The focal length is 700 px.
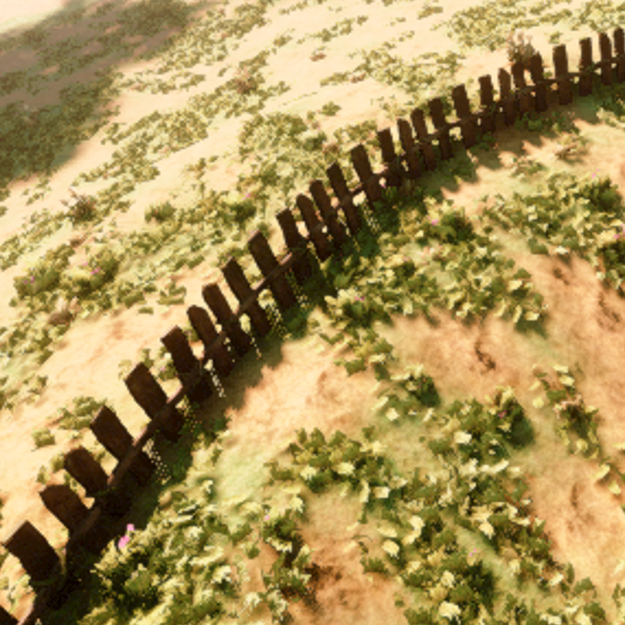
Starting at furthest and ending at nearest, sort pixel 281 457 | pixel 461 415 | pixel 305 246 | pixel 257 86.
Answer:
pixel 257 86
pixel 305 246
pixel 461 415
pixel 281 457

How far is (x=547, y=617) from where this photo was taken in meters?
8.30

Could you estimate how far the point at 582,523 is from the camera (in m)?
9.15

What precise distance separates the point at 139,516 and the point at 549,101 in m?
10.5

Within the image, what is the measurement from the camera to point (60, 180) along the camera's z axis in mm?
20770

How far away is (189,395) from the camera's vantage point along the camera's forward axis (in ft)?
31.9

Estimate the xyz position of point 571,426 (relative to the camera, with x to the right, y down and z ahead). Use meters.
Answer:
(3.63, 1.58, 9.80)

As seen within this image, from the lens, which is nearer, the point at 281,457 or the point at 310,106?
the point at 281,457

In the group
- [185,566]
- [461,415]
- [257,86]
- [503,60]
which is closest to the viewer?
[185,566]

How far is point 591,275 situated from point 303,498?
5.61 metres

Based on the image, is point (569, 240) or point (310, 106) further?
point (310, 106)

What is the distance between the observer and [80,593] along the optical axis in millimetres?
8299

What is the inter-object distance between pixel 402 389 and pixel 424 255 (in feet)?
8.11

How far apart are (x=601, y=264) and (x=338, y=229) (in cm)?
438

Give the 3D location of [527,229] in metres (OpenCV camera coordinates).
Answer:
(3.61, -1.38, 11.40)

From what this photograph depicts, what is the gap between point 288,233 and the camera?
426 inches

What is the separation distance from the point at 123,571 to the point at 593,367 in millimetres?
6437

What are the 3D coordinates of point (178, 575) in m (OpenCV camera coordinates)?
(-1.20, 2.48, 8.02)

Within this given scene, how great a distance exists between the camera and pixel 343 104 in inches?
607

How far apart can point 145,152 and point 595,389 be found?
46.4ft

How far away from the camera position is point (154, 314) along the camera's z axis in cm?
1189

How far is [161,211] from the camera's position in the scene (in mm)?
13695
